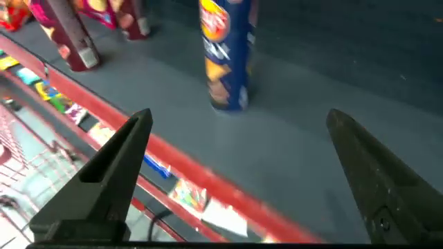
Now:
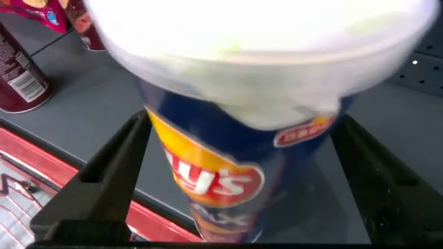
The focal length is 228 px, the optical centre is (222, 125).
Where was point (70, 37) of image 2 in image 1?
[116, 31]
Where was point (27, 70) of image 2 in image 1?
[89, 48]
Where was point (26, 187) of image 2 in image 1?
[69, 155]
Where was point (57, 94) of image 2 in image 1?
[105, 65]
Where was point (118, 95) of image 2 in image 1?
[141, 69]
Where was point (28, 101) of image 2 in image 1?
[87, 66]
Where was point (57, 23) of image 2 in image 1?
[109, 22]
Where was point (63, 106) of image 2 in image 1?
[106, 72]
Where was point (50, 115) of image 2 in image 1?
[98, 76]
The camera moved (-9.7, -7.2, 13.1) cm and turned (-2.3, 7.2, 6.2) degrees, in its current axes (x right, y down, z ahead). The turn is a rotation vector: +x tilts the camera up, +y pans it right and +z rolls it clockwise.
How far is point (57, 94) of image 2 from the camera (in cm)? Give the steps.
Match in image 1: (105, 65)
Lens distortion: small
With the camera's turn undone = (105, 65) rotated by (2.3, -7.2, -6.2) degrees = (57, 66)
Disparity in y = 66 - 94 = -28 px
Pixels from centre = 66 - 125 = -59 px
Depth = (focal length · move down - pixels from centre · move ahead) / disparity = (228 · (-7.2) - (-59) · 13.1) / (-28) = (-1641.6 - (-772.9)) / (-28) = -868.7 / (-28) = 31.0 cm
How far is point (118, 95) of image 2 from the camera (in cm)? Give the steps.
Match in image 1: (141, 69)
Lens distortion: small
With the camera's turn undone = (141, 69) rotated by (2.3, -7.2, -6.2) degrees = (99, 67)
Disparity in y = 67 - 95 = -28 px
Pixels from centre = 67 - 125 = -58 px
Depth = (focal length · move down - pixels from centre · move ahead) / disparity = (228 · (-7.2) - (-58) · 13.1) / (-28) = (-1641.6 - (-759.8)) / (-28) = -881.8 / (-28) = 31.5 cm
